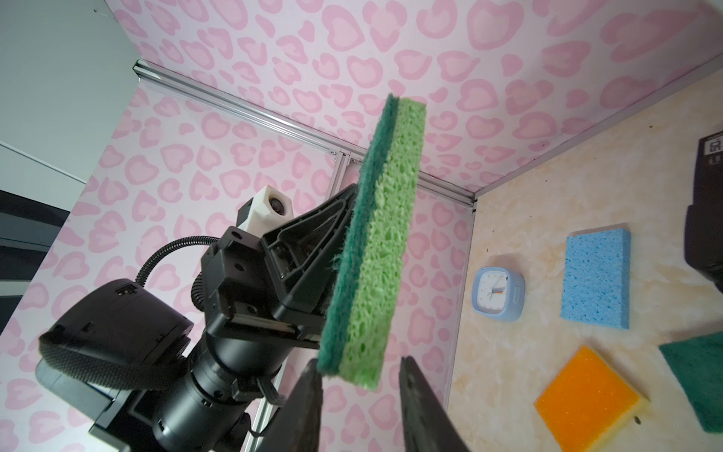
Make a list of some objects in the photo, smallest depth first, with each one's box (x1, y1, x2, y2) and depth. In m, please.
1. orange sponge: [534, 345, 647, 452], 0.305 m
2. blue sponge: [561, 229, 630, 329], 0.339 m
3. blue alarm clock: [471, 267, 525, 321], 0.475 m

